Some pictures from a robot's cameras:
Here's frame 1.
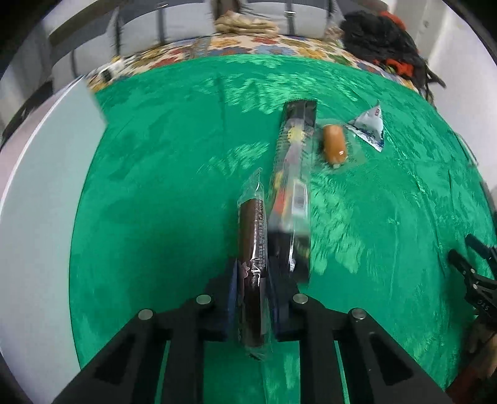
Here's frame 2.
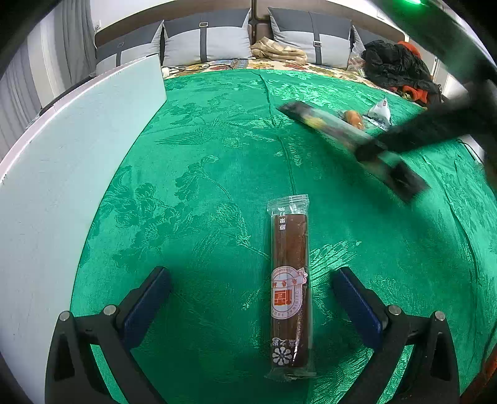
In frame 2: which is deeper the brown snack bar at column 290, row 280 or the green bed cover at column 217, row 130 the green bed cover
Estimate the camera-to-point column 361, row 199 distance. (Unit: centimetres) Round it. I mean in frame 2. around 15 centimetres
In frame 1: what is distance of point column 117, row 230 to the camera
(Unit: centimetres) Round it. around 15 centimetres
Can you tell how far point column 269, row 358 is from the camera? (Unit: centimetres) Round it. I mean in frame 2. around 8 centimetres
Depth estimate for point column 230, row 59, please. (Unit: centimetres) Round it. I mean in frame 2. around 86 centimetres
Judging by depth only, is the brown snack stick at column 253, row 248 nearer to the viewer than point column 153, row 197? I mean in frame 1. yes
